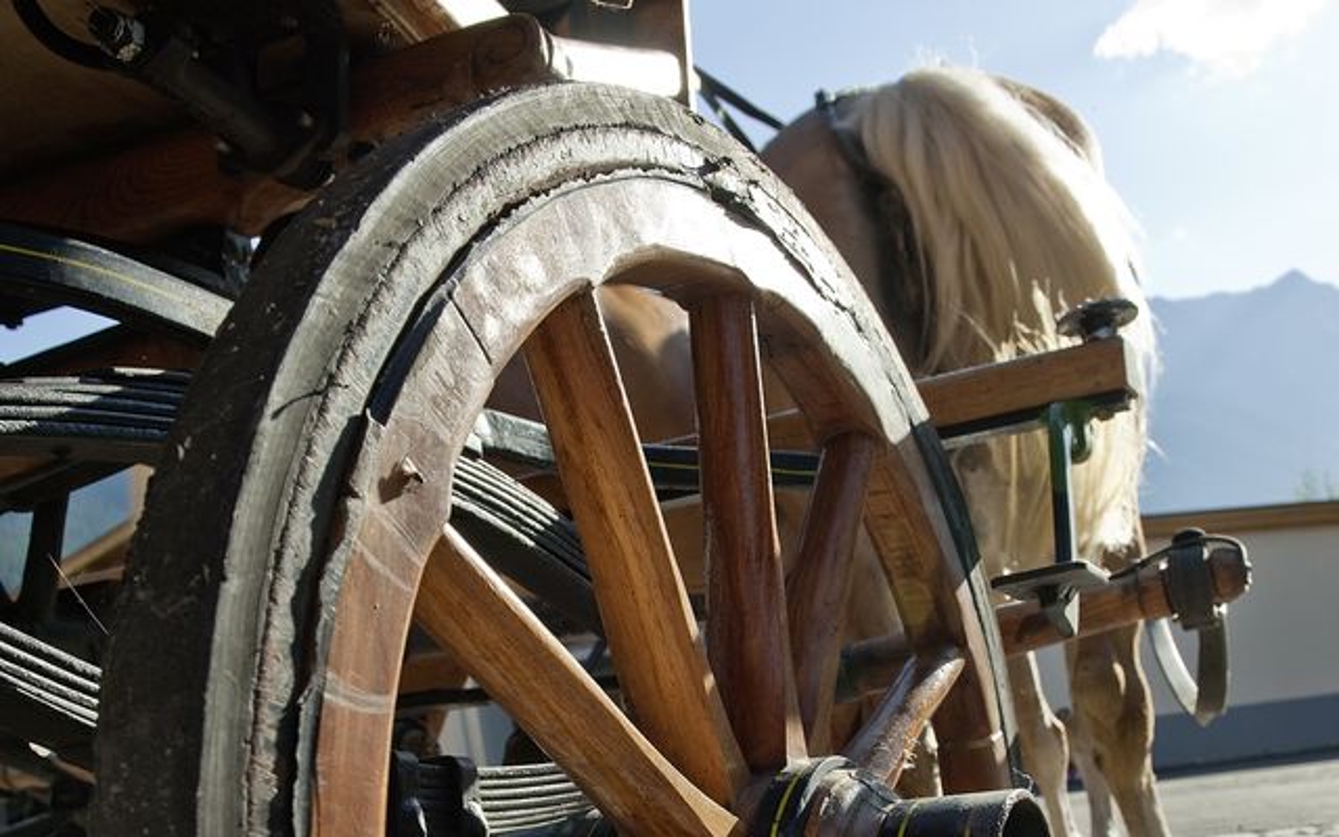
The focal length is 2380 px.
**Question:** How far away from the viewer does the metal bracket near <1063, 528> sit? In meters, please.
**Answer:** Around 2.38 m

